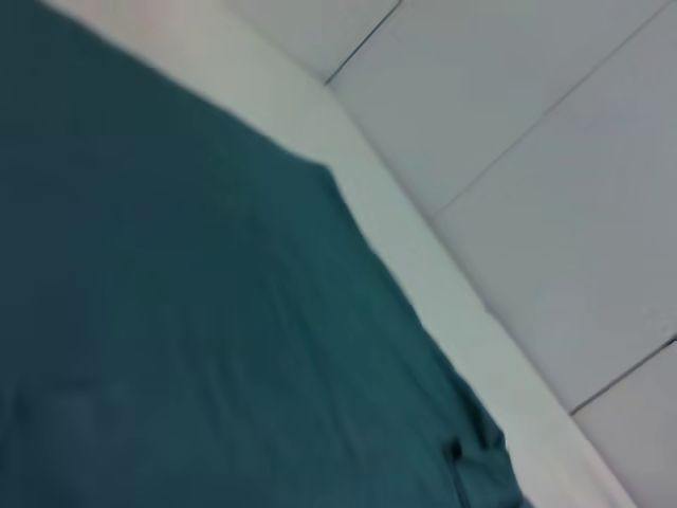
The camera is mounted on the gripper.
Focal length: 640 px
distance camera the spot at (72, 322)
Answer in inches. 12.3 inches
Need depth of the spot at (326, 79) from the camera. Answer in inches. 51.5 inches
I wonder if the spot at (266, 216) is further away from the camera than the grey tiled floor seen at (550, 160). Return a boolean. False
How much farther away does the spot at (361, 59) sit than the spot at (388, 412) (inches)? 30.9 inches
Who is nearer to the camera, the spot at (138, 325) or the spot at (618, 309)? The spot at (138, 325)
